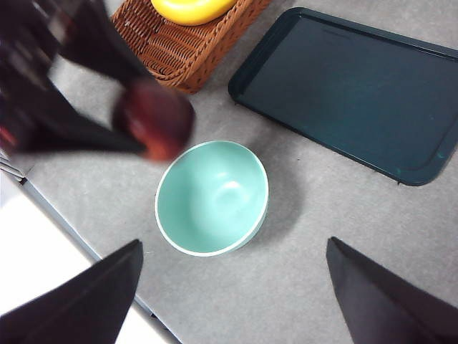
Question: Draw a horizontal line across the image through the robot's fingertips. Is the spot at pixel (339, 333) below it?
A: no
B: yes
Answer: B: yes

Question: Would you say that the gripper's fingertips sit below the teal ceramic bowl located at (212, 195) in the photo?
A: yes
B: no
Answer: A: yes

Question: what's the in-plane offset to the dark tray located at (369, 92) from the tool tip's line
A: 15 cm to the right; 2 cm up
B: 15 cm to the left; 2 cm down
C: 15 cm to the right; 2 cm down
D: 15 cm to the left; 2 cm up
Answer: A: 15 cm to the right; 2 cm up

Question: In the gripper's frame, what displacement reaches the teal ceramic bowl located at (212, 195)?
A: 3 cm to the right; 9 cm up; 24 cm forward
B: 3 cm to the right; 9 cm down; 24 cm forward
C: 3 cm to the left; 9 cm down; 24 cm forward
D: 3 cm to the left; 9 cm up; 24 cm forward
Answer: C: 3 cm to the left; 9 cm down; 24 cm forward

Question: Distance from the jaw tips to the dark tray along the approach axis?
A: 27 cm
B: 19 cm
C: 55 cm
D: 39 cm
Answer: A: 27 cm

